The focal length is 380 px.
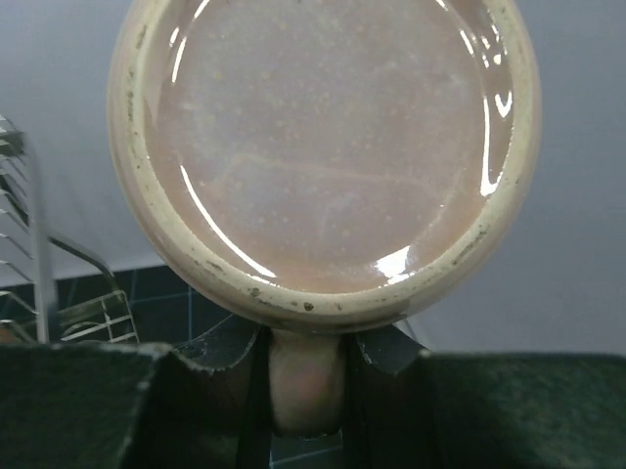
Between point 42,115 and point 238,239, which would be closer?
point 238,239

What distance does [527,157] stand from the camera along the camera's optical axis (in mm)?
74

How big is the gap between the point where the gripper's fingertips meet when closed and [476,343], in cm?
52.3

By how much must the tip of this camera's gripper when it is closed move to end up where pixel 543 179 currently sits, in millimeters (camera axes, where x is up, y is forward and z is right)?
(80, 280, 262)

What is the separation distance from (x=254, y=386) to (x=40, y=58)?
630 millimetres

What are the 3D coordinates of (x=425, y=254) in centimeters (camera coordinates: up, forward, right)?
(-0.4, 7.5, 2.2)

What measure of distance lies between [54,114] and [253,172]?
2.114 feet

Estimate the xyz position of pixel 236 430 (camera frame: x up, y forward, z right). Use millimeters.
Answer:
(-33, 64, -13)

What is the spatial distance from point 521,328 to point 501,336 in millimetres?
48

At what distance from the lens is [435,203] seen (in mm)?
75

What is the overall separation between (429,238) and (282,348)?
42 mm

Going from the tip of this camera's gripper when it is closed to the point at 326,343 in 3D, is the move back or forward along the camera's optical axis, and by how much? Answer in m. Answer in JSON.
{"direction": "back", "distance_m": 0.061}

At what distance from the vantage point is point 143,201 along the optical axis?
2.87 inches

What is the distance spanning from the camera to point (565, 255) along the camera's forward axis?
0.41 meters

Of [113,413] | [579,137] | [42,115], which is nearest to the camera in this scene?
[113,413]

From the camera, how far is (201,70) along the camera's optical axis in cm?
7.4

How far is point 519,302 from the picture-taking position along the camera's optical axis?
489mm

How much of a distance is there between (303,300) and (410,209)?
1.07 inches

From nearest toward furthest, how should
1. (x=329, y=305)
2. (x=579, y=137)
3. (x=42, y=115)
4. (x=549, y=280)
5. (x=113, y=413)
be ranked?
1. (x=113, y=413)
2. (x=329, y=305)
3. (x=579, y=137)
4. (x=549, y=280)
5. (x=42, y=115)

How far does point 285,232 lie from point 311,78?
0.03m

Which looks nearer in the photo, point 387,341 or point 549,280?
point 387,341

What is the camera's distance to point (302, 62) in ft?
0.24

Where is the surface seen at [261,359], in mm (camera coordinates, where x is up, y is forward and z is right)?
(-29, 89, -12)

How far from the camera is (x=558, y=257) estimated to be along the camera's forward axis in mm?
422

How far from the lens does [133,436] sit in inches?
1.37

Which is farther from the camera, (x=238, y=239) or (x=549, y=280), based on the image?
(x=549, y=280)

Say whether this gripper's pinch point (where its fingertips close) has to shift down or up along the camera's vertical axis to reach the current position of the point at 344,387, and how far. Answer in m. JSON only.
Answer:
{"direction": "down", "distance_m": 0.018}
